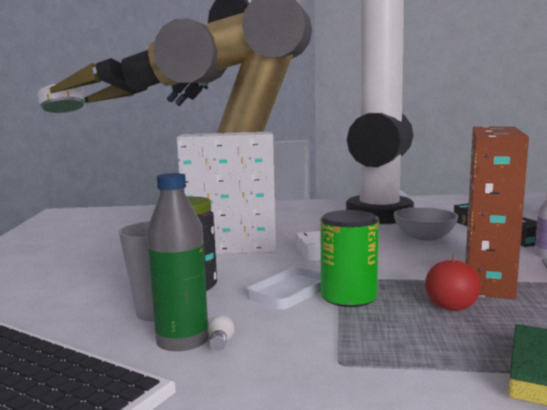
What distance separates the box at 497,207 from the bulb at 220,331? (Unit: centimetres) Round it. The real-world distance between the box at 497,207 and the bulb at 220,331 is approximately 37 centimetres.
Which one is deeper in the image, the bulb at 220,331 or the box at 497,207? In terms of distance to the camera, between the box at 497,207 and the bulb at 220,331 the larger belongs to the box.
Please identify which of the bottle at 177,268 and the can at 349,258 is nearest the camera. Out of the bottle at 177,268 and the can at 349,258, closest to the camera is the bottle.
Report the depth value at the point at 208,330. (Unit: centimetres) Round it. The point at 208,330 has a depth from the camera of 58 centimetres.
Looking at this photo, would you say the point at 202,312 is nearer to the camera than the point at 302,166? (yes/no) yes
Tell which is farther away: the point at 532,205 or the point at 277,146. Between the point at 532,205 and the point at 277,146, the more distant from the lens is the point at 277,146.
Please compare the point at 497,231 and the point at 261,67 and say which is nearer to the camera. Between the point at 497,231 and the point at 261,67, the one more in the foreground is the point at 497,231.
